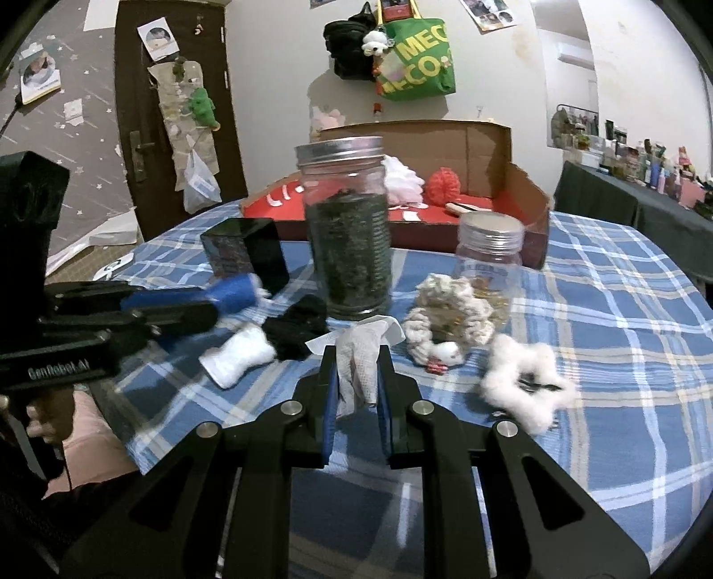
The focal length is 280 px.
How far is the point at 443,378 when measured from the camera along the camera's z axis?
0.149m

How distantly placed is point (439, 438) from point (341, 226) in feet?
0.428

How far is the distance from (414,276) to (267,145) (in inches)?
62.64

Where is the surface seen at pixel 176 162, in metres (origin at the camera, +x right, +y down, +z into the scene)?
(-0.915, -0.625, 1.099)

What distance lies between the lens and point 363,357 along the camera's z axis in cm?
11.9

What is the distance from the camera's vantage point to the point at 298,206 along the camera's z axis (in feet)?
1.366

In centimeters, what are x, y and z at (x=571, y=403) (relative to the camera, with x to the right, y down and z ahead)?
(12.6, 6.9, 11.0)

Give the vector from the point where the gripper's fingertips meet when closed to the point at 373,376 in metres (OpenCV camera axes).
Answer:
(0.007, 0.003, -0.015)

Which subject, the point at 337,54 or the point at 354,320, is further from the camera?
the point at 337,54

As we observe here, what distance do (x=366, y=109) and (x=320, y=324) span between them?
133.2 centimetres

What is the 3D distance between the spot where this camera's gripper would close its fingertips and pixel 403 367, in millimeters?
44

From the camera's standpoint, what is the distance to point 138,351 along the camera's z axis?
0.096m

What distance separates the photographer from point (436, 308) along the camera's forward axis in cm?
15.3

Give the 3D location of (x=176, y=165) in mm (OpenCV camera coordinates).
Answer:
(-918, -610, 1105)

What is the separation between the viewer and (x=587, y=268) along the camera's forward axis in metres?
0.221

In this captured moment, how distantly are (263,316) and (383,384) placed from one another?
0.152m

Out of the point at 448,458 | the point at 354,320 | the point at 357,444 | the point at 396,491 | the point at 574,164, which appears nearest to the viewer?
the point at 448,458

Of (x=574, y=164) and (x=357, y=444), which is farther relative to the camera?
(x=574, y=164)

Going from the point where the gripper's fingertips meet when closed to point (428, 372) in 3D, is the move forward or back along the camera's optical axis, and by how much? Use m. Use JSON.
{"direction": "forward", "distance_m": 0.026}

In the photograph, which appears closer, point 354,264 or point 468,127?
point 354,264

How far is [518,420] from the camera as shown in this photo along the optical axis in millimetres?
108

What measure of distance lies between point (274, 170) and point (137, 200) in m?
0.853

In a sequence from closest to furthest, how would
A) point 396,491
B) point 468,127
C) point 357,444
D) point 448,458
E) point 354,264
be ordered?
point 448,458 → point 396,491 → point 357,444 → point 354,264 → point 468,127

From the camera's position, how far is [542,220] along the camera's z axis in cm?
20.3

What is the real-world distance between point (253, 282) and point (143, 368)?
13.4 centimetres

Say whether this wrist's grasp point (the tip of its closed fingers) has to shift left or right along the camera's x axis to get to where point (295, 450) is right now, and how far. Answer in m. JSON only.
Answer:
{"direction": "left", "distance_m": 0.017}

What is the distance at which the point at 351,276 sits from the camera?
18.0 cm
